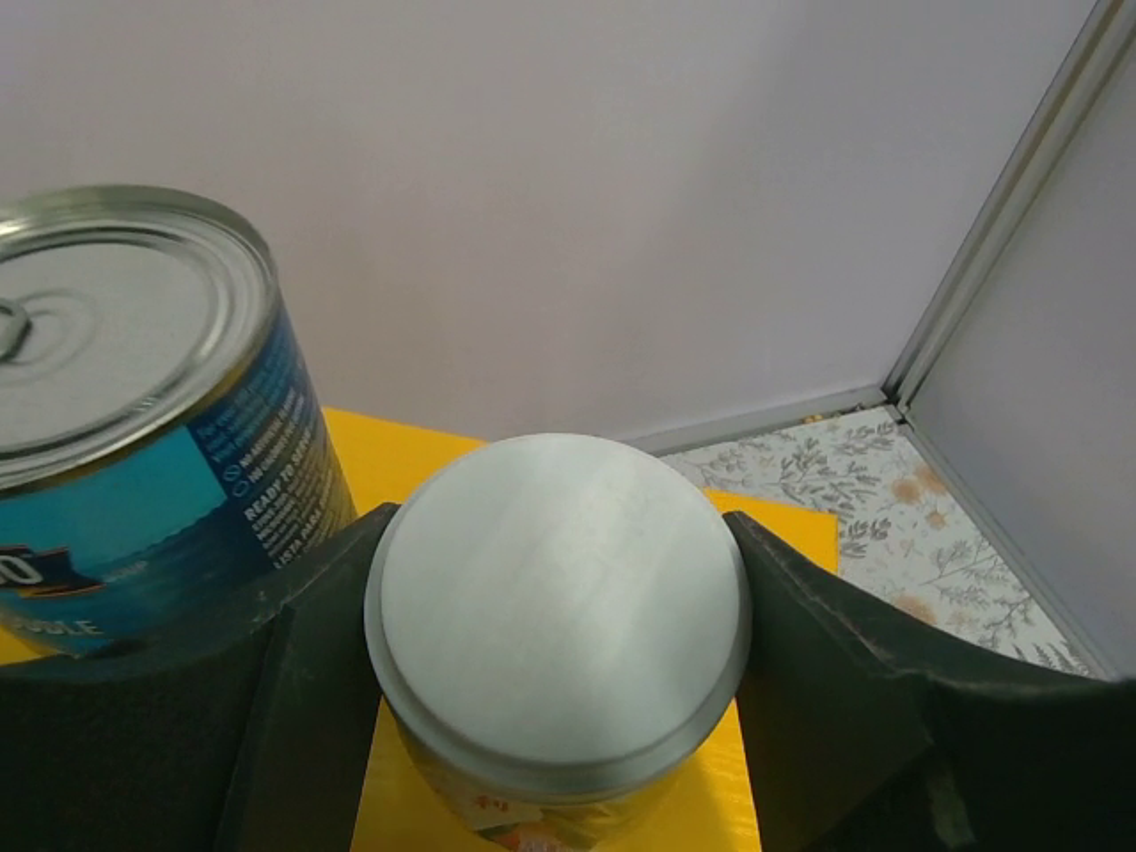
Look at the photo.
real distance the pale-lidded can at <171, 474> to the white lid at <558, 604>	71 millimetres
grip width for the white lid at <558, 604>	61 millimetres
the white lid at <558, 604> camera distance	108 millimetres
